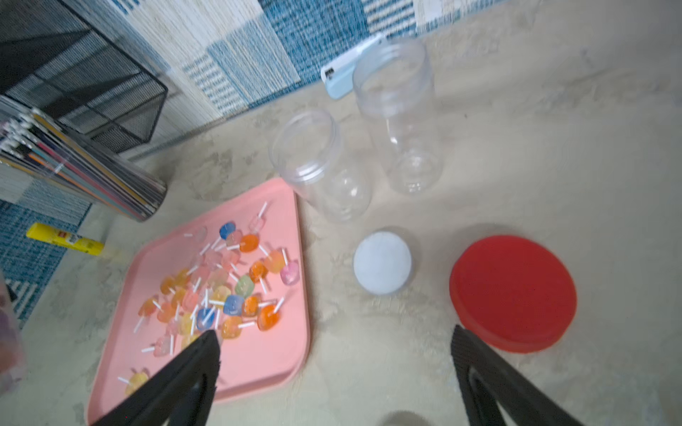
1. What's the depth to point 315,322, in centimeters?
approximately 23.1 centimeters
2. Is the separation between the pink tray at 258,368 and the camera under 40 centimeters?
yes
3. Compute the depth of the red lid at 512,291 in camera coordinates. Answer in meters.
approximately 0.154 meters
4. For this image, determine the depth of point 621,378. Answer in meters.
approximately 0.140 meters
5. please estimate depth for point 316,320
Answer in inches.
approximately 9.1 inches
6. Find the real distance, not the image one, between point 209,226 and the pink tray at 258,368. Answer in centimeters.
approximately 20.8 centimeters
